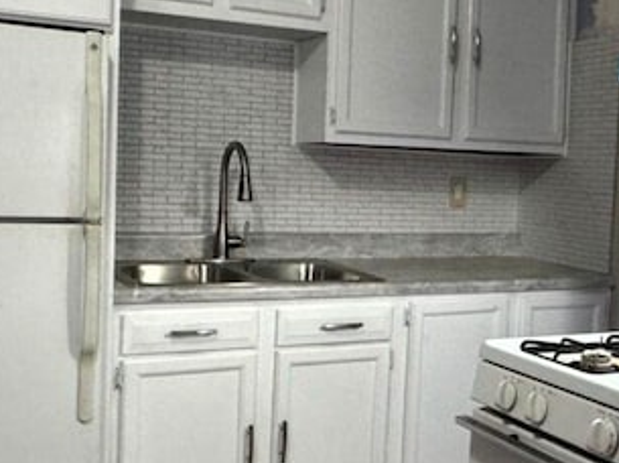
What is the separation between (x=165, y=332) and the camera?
257 cm

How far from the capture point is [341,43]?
9.96 feet

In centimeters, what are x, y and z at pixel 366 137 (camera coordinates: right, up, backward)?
(20, 33, -311)

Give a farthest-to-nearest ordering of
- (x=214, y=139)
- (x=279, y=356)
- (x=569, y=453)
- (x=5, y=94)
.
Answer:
1. (x=214, y=139)
2. (x=279, y=356)
3. (x=5, y=94)
4. (x=569, y=453)

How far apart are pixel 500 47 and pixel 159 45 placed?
124 cm

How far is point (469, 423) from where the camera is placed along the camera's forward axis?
71.1 inches

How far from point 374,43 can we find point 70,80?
1175 mm

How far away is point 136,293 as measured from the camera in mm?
2518

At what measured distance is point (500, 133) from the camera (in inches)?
130

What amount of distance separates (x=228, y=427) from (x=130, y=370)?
0.34m

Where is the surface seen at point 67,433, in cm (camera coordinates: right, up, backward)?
(-62, -52, -236)

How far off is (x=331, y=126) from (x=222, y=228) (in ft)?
1.71

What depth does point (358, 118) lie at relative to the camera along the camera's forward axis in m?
3.09

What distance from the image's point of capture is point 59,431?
235 cm

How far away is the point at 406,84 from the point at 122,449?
1541 millimetres

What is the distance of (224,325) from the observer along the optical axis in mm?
2631

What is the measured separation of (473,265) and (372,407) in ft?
2.67

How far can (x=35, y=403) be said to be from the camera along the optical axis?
91.6 inches

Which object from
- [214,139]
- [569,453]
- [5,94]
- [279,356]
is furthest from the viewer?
[214,139]

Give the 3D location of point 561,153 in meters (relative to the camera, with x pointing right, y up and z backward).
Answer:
(1.00, 0.31, -3.42)

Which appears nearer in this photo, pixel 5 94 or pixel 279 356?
pixel 5 94

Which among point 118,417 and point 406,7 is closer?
point 118,417

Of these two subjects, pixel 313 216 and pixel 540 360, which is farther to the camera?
pixel 313 216
